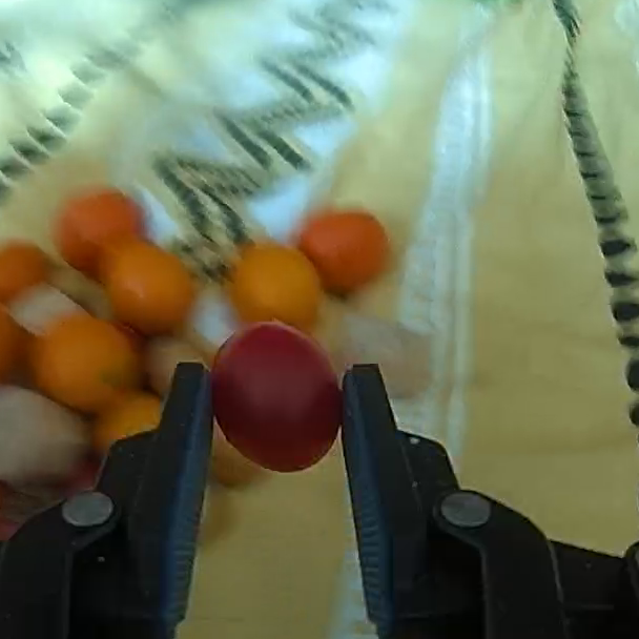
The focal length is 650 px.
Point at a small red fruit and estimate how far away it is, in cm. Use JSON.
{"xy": [279, 412], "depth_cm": 11.7}
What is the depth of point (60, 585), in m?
0.06
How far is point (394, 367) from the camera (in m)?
0.21
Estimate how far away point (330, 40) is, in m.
0.42
